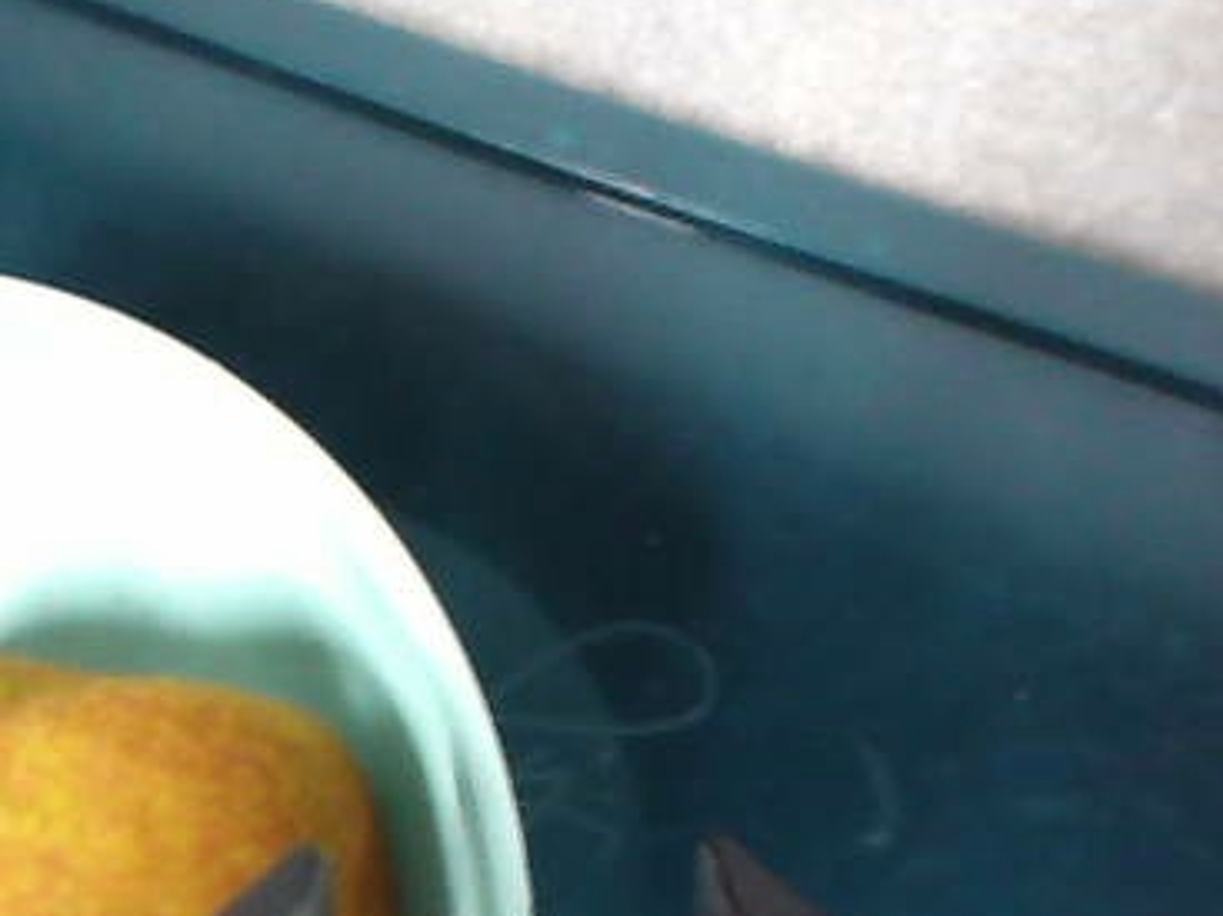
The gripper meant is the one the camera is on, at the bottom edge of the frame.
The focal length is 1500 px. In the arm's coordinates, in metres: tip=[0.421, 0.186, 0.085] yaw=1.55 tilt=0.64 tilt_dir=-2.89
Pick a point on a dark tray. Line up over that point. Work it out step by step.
Dark tray: pixel (1068, 604)
Going straight down, the gripper lands at: (518, 896)
Gap right in the image: about 0.053 m
Gap up in the image: about 0.033 m
Image right, in the arm's axes = (cos(yaw), sin(yaw)) = (cos(1.55), sin(1.55)) = (0.021, 1.000)
Image up, in the arm's axes = (-sin(yaw), cos(yaw)) = (-1.000, 0.021)
Move = gap right * image right + gap up * image up = 0.053 * (0.021, 1.000) + 0.033 * (-1.000, 0.021) = (-0.032, 0.054) m
Goal = tip + move = (0.421, 0.186) + (-0.032, 0.054) = (0.389, 0.240) m
Length of the move = sqrt((-0.032)^2 + 0.054^2) = 0.063 m
Lined up already (within 0.02 m)? 0.063 >= 0.02, so no
